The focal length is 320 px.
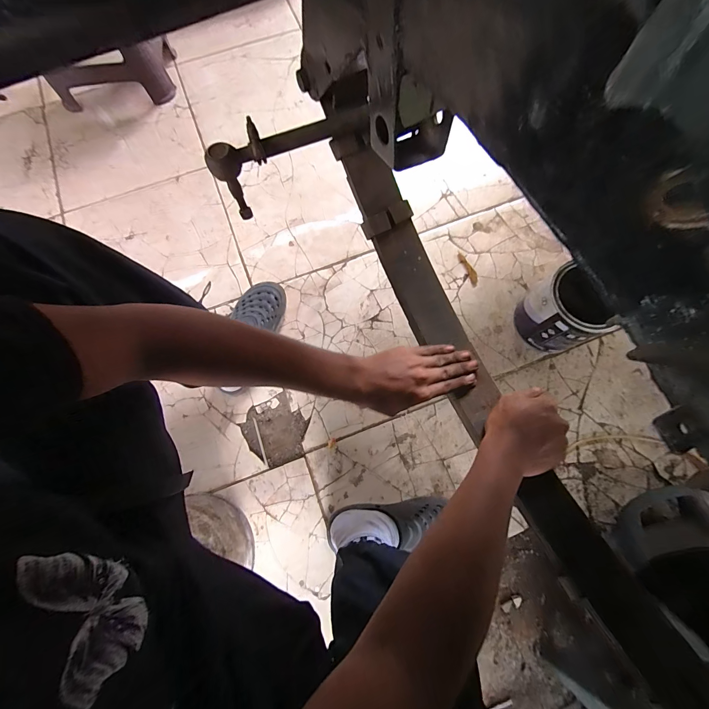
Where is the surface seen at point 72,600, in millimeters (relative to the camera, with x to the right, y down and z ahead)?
(-205, 179, 234)

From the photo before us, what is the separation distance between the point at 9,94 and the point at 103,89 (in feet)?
0.701

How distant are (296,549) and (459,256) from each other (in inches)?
29.04

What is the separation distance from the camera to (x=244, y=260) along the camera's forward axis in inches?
31.26

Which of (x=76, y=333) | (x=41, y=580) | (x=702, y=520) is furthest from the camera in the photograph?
(x=702, y=520)

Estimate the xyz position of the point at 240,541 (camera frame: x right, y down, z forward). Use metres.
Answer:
(-0.209, 0.341, 0.588)

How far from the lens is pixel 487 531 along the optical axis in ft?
1.020

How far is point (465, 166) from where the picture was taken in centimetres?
81.3

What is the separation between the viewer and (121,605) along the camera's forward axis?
0.865 ft

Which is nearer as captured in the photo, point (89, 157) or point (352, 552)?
point (352, 552)

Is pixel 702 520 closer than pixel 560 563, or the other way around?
pixel 560 563

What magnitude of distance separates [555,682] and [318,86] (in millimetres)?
1004

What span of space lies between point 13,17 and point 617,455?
1068 millimetres

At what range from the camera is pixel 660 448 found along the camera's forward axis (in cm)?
65.1

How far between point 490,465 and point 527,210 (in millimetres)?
693

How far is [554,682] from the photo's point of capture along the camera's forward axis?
0.576 meters

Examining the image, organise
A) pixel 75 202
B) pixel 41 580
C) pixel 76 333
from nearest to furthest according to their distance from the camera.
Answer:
pixel 41 580 → pixel 76 333 → pixel 75 202

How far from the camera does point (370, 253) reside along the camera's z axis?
79.7 centimetres

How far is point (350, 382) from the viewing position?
40.1 cm

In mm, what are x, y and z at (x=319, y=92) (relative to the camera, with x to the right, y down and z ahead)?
(-41, -310, 381)

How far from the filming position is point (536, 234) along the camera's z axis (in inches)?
31.15

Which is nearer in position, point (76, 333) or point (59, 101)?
point (76, 333)

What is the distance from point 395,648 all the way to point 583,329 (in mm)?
577
